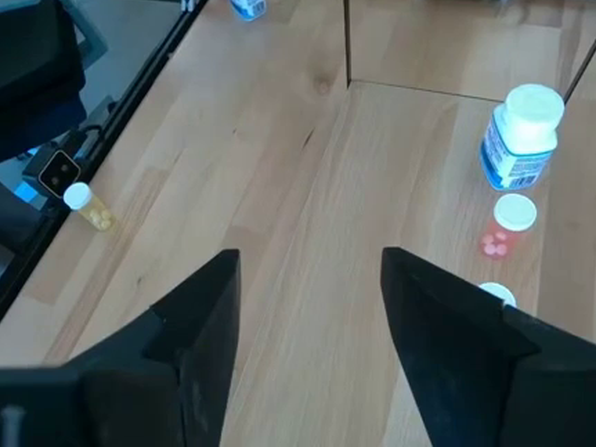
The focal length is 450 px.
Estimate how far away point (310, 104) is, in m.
0.533
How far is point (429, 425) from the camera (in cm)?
8.5
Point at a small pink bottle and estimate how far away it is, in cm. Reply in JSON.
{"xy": [515, 213], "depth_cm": 31.1}
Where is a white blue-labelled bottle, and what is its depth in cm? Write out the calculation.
Location: (517, 147)
Endpoints: (489, 127), (554, 149)
Apparent size = √((554 - 489)² + (149 - 127)²) = 69 px
True size ≈ 5.0 cm
Distance = focal length · true size / apparent size = 450 · 5.0 / 69 = 32.6 cm
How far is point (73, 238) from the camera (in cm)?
49.3
